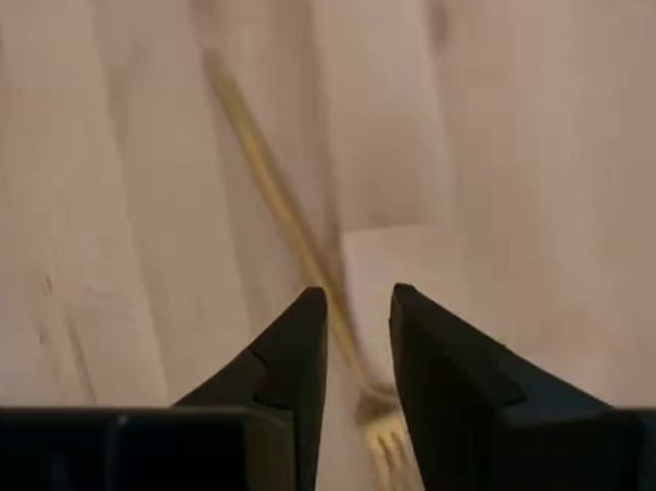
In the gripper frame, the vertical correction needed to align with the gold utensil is 9.0 cm down.
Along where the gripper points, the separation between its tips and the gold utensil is 6.8 cm.
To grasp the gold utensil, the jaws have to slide right.
